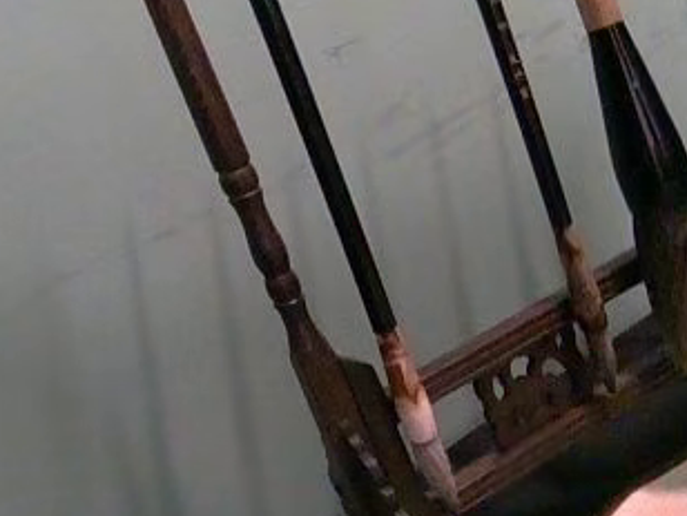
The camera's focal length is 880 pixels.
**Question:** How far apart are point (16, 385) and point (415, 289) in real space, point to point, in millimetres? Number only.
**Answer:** 195

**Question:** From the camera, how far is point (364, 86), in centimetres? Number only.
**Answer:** 41.6

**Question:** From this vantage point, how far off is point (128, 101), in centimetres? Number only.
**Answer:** 36.6

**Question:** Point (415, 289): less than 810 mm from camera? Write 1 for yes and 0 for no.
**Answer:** 1

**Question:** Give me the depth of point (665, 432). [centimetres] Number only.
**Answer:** 33.2

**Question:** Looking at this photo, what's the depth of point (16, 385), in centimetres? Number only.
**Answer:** 36.3

